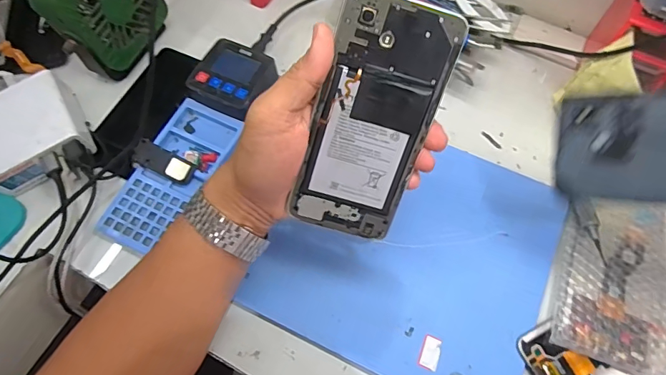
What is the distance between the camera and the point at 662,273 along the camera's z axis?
0.385m

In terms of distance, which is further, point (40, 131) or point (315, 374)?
point (40, 131)

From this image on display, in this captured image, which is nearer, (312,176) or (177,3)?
(312,176)

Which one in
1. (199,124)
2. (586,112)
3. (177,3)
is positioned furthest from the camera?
(177,3)

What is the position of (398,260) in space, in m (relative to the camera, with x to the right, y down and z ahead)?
(0.058, 0.063, 0.396)

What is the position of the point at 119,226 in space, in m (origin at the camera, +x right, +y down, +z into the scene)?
(-0.190, 0.034, 0.410)

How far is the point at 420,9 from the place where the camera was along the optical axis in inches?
10.13

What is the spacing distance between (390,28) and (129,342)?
0.275 meters

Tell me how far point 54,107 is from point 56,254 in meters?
0.134

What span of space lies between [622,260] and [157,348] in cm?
38.7

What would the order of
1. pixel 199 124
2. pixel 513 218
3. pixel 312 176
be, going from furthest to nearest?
1. pixel 199 124
2. pixel 513 218
3. pixel 312 176

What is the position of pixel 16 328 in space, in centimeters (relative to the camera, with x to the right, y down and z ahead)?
(-29.3, 13.0, 43.1)

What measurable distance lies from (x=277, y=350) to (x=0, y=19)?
467mm

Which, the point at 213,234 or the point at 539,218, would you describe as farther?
the point at 539,218

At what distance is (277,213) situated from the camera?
325mm

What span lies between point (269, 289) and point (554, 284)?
0.814 feet

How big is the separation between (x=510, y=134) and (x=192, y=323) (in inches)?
13.62

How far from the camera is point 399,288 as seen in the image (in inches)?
15.27

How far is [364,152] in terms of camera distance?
0.987 ft

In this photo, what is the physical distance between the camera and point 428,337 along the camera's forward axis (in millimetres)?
371

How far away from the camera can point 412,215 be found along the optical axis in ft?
1.352

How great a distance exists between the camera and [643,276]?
384mm

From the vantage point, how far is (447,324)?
1.228ft
